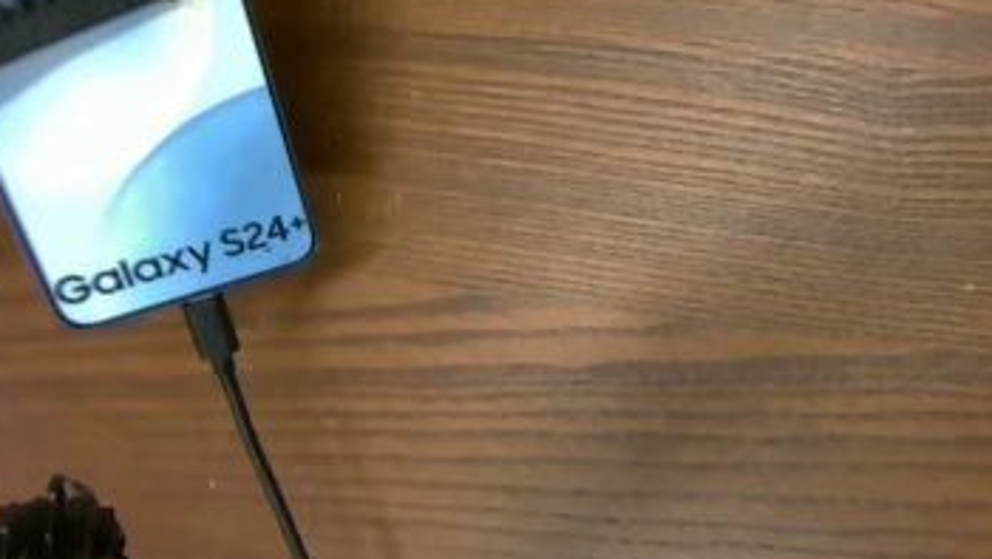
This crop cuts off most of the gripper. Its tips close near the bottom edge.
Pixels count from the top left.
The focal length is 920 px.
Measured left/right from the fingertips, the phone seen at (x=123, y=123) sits 12.4 centimetres to the left.
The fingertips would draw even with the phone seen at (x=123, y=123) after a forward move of 15.8 centimetres.
